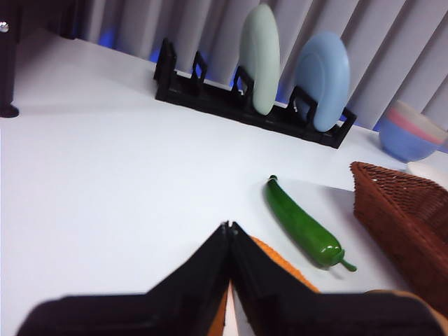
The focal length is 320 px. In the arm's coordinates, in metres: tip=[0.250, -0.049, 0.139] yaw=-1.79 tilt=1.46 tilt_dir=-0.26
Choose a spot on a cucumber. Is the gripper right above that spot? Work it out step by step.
Cucumber: at (302, 224)
Going straight down, the gripper lands: below the picture
Error right in the picture ~ 0.119 m
Error up in the picture ~ 0.174 m
Picture right, in the arm's axes = (cos(yaw), sin(yaw)) = (cos(-1.79), sin(-1.79)) = (-0.217, -0.976)
Picture up, in the arm's axes = (-sin(yaw), cos(yaw)) = (0.976, -0.217)
Move = error right * picture right + error up * picture up = 0.119 * (-0.217, -0.976) + 0.174 * (0.976, -0.217) = (0.144, -0.154) m
Goal = tip + move = (0.250, -0.049) + (0.144, -0.154) = (0.394, -0.203) m
Length of the move = sqrt(0.144**2 + (-0.154)**2) = 0.211 m
Lined up (within 0.02 m)? 0.211 >= 0.02, so no
